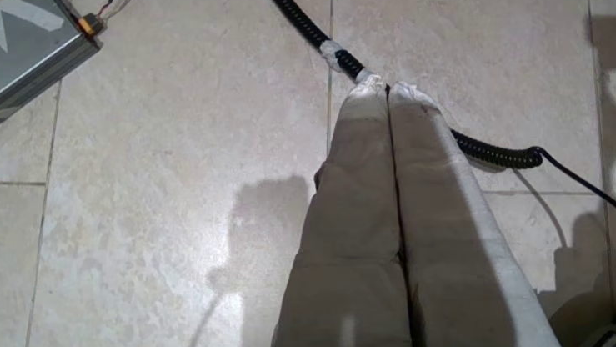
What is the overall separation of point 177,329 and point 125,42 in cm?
35.1

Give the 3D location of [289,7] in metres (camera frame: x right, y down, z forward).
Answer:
(-0.022, -0.208, 0.664)

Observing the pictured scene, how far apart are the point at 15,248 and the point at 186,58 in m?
0.297

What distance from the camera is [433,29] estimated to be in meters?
0.667

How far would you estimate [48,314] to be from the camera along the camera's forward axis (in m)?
0.647

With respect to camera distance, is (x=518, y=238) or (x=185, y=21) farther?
(x=185, y=21)

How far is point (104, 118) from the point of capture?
670 millimetres

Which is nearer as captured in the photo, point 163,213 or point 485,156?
point 485,156

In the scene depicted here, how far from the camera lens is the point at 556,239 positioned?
0.627 metres

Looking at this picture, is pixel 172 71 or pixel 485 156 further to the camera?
pixel 172 71

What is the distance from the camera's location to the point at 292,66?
669 mm

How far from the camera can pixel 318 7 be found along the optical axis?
2.222 ft

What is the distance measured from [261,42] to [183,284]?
302 mm

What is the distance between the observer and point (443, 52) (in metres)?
0.662

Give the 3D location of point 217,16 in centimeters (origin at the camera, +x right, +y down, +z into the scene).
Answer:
(-11.3, -20.0, 68.1)

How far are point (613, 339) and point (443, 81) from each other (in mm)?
347

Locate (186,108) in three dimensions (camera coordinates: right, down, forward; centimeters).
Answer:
(-14.7, -8.2, 66.8)

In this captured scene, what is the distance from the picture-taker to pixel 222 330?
0.635 metres

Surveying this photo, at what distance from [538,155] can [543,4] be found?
0.810 ft

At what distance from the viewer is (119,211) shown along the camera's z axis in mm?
656

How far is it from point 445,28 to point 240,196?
1.073 feet
